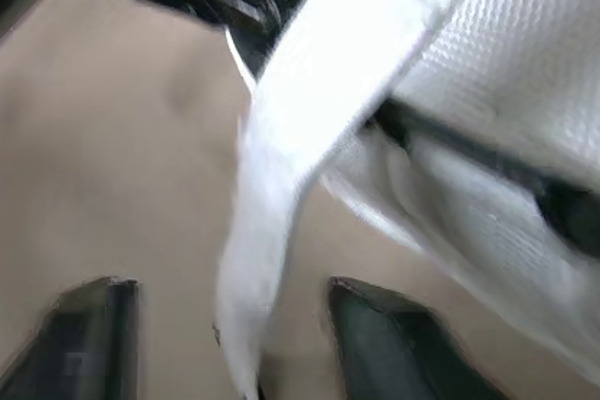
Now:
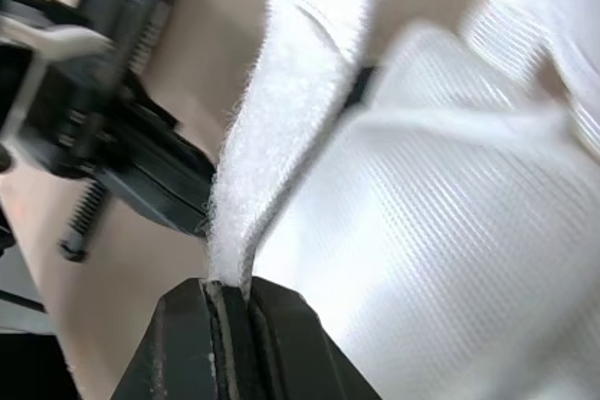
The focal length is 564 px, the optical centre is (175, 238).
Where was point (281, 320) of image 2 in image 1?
on the gripper
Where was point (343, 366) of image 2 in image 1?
on the gripper
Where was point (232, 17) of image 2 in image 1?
out of view
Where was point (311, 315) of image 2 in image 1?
on the gripper
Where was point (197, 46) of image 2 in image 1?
out of view
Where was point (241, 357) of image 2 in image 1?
on the gripper
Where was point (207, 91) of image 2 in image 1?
out of view
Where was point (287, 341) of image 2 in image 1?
on the gripper
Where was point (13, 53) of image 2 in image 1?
out of view
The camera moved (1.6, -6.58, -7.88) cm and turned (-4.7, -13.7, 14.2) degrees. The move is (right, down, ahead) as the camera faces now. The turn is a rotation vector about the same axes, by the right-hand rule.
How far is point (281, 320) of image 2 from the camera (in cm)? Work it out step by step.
In image 1: it moves with the camera, so can't triangulate
Depth ≈ 7.2 cm
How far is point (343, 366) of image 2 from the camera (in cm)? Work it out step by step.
In image 1: it moves with the camera, so can't triangulate
Depth ≈ 6.9 cm
